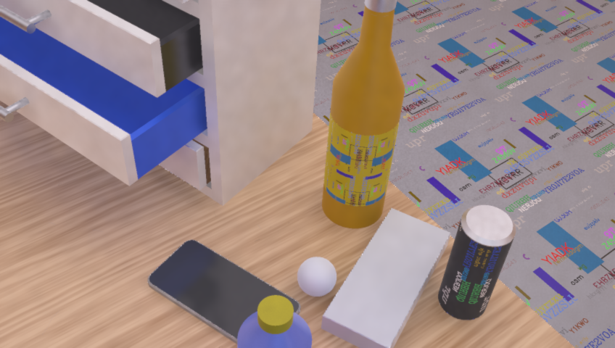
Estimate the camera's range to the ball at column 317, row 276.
About 738 millimetres.
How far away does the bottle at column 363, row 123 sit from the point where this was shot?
About 721 millimetres.
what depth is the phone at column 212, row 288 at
About 758 millimetres.
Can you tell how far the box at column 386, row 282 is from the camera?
About 754 millimetres.
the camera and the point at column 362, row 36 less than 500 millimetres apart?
No.
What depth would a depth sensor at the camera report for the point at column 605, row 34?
About 2520 millimetres.
